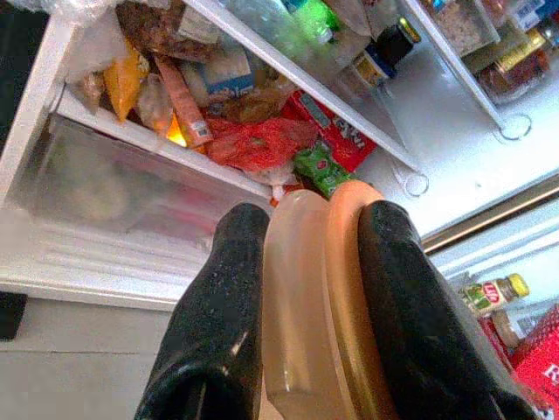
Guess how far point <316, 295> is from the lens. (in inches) 2.9 in
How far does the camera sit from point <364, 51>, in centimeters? 61.4 cm
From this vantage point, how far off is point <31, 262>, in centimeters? 48.1 cm
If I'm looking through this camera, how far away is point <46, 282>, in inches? 19.1 in
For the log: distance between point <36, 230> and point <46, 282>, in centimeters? 7.5 cm
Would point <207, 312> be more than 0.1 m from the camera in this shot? no
